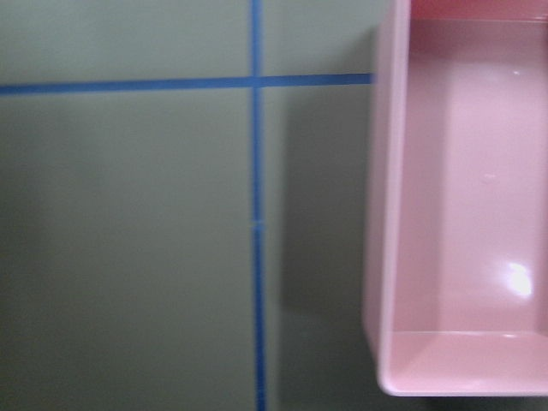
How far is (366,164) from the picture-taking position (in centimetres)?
38.1

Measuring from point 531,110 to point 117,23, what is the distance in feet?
1.308

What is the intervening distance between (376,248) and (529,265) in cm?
17.2

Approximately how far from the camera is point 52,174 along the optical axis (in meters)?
0.382

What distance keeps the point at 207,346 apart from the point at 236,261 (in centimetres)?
8.9

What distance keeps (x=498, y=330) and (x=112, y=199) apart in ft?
1.300

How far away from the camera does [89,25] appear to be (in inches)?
14.69

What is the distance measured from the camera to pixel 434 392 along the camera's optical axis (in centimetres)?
28.9

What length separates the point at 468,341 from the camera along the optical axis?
0.373m

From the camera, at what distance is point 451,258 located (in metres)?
0.384

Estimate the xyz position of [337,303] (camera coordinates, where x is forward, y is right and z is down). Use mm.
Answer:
(390, 62, 94)

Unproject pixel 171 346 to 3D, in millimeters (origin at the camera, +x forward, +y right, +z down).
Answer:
(393, -101, 137)

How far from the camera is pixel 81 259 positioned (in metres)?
0.387

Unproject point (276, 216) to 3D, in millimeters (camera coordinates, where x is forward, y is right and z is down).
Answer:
(385, 2, 8)

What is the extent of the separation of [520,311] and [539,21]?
27.6cm

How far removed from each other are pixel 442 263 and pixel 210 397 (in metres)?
0.263

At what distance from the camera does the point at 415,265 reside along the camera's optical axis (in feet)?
1.262

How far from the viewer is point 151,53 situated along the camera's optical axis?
1.230ft
